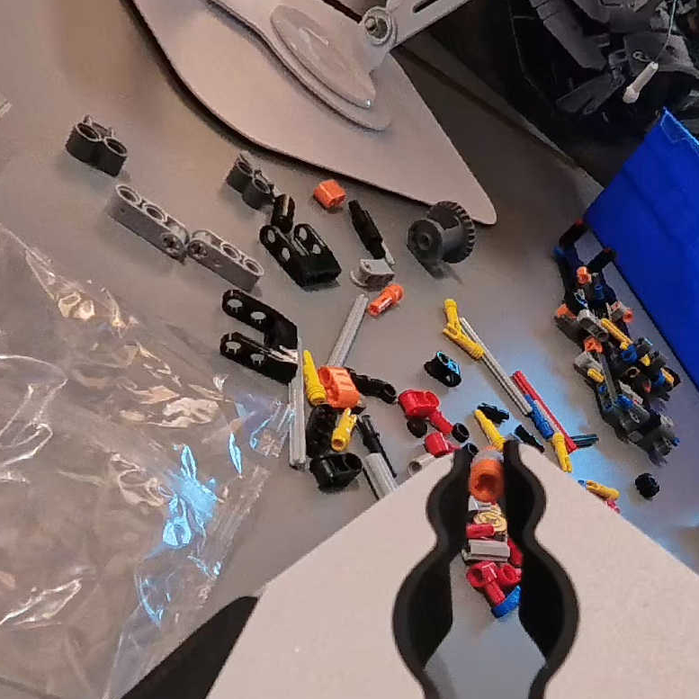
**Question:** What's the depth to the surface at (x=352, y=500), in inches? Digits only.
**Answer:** 8.7

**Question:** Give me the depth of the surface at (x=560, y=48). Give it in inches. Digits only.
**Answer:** 27.9

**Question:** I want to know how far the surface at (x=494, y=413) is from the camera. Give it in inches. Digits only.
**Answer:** 12.1

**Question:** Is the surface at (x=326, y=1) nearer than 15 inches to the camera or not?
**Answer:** nope

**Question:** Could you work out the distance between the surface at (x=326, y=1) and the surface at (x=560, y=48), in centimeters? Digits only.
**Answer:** 26.3

